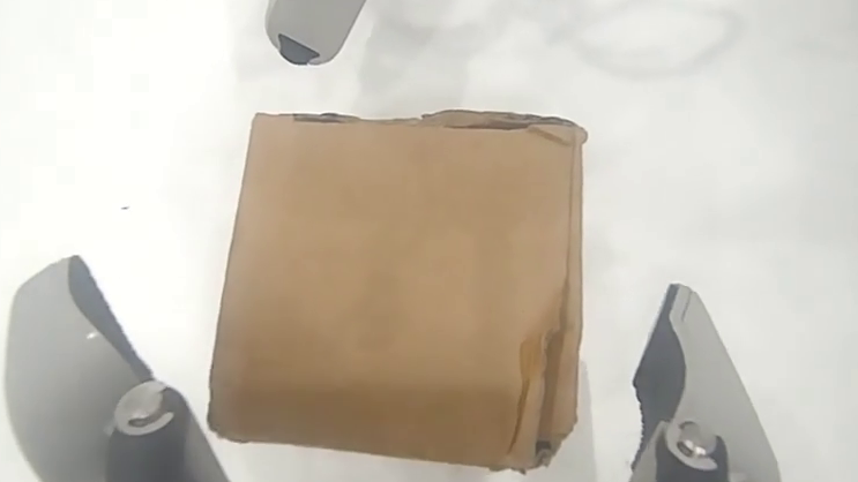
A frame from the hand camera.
Can you estimate how wide the cardboard actually is?
(a) 3 in
(b) 7 in
(c) 5 in
(a) 3 in
